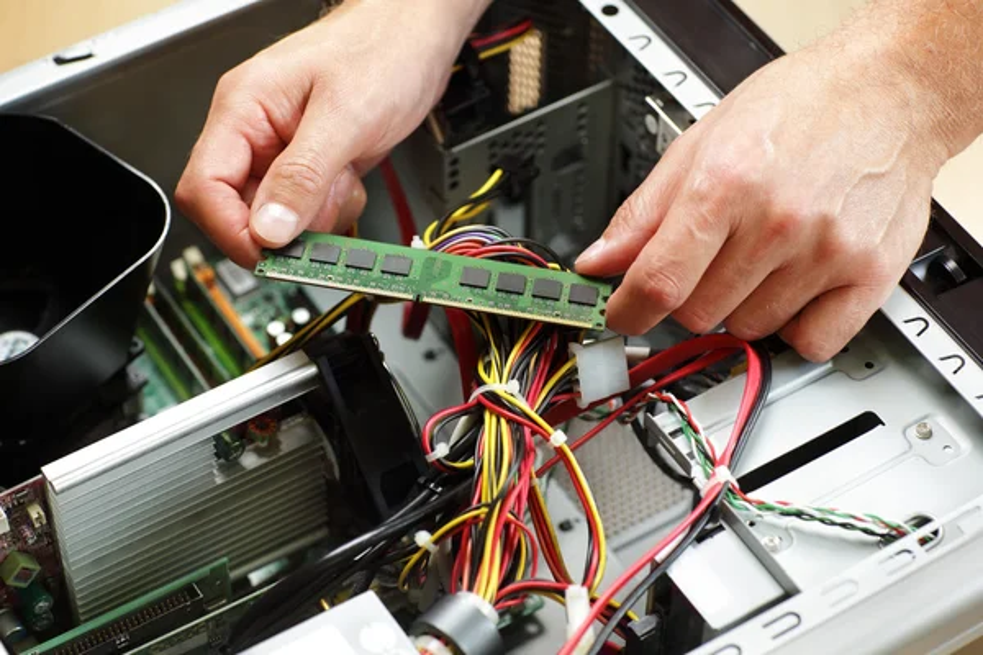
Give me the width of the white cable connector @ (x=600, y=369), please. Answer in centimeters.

approximately 2.1cm

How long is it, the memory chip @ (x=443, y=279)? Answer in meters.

approximately 0.131m

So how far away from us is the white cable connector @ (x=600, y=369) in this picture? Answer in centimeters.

approximately 76.1cm

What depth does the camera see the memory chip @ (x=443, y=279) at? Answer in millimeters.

approximately 760mm

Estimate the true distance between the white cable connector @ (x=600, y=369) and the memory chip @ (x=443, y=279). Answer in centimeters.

approximately 7.0cm

